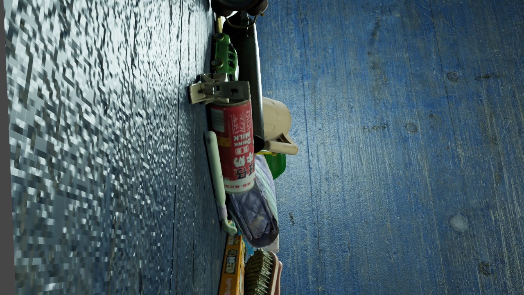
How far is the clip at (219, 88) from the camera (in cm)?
39.3
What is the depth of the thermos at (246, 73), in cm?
59.7
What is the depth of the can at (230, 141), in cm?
49.5
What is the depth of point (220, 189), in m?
0.477
